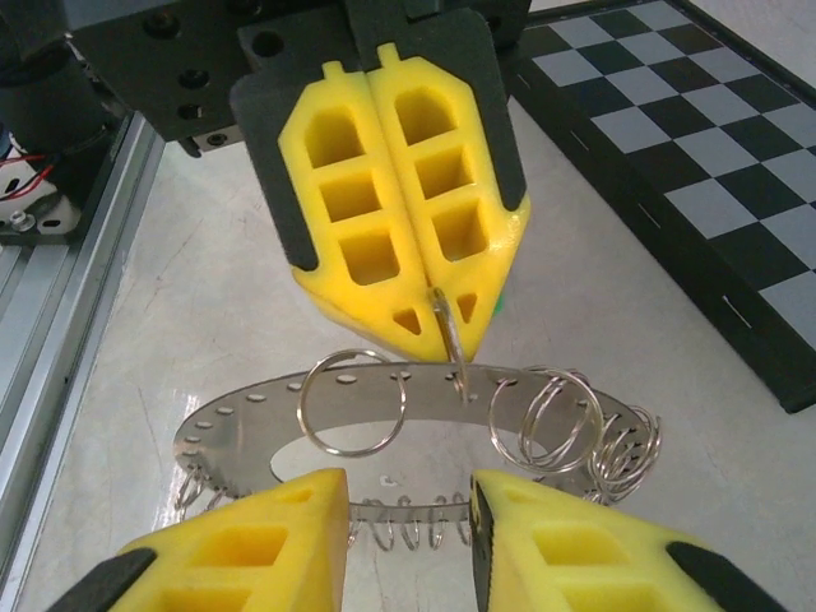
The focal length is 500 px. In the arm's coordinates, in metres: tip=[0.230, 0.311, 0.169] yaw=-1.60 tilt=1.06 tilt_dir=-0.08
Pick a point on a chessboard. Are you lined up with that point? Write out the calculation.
Chessboard: pixel (686, 128)
Where the gripper would land, going straight down: (383, 585)
Offset right in the image ~ 0.204 m
Offset up in the image ~ 0.272 m
Image right, in the arm's axes = (cos(yaw), sin(yaw)) = (cos(-1.60), sin(-1.60)) = (-0.029, -1.000)
Image up, in the arm's axes = (-sin(yaw), cos(yaw)) = (1.000, -0.029)
Move = offset right * image right + offset up * image up = 0.204 * (-0.029, -1.000) + 0.272 * (1.000, -0.029) = (0.266, -0.212) m
New position = tip + move = (0.230, 0.311) + (0.266, -0.212) = (0.496, 0.099) m
Length of the move = sqrt(0.266**2 + (-0.212)**2) = 0.340 m
Lined up (within 0.02 m)? 0.340 >= 0.02, so no
